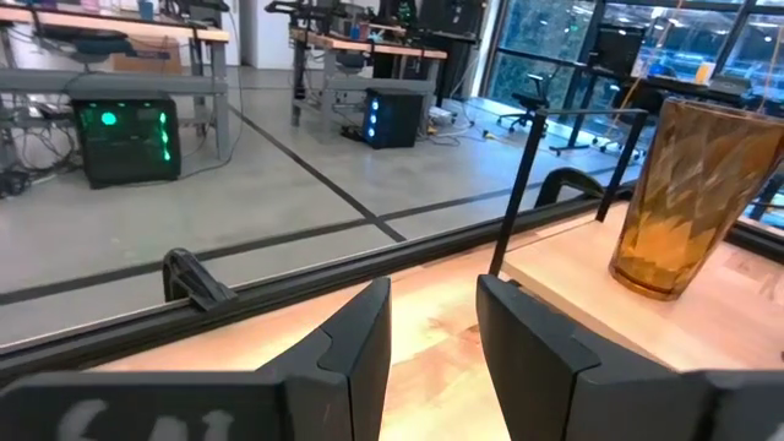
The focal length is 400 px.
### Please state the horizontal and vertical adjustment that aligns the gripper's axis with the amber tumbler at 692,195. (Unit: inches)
The gripper should go 8.4 inches right and 1.0 inches down.

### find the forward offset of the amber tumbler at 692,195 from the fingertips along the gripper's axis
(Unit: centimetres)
Something like 18.9 centimetres.

